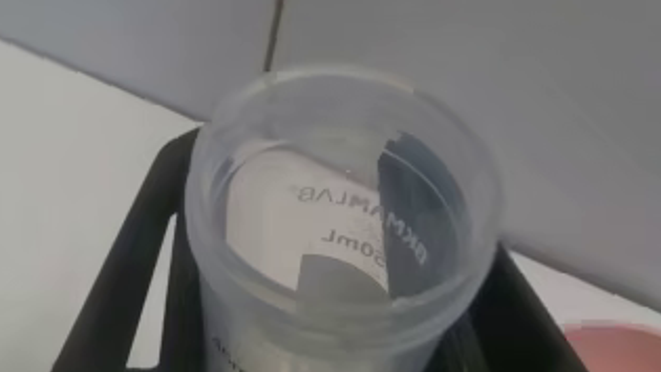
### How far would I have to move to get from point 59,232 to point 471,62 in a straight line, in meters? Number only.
0.228

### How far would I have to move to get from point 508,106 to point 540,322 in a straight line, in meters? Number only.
0.253

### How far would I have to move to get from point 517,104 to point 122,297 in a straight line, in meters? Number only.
0.272

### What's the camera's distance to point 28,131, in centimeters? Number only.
38.9

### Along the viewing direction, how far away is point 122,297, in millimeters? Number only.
87

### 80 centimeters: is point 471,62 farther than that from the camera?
nope

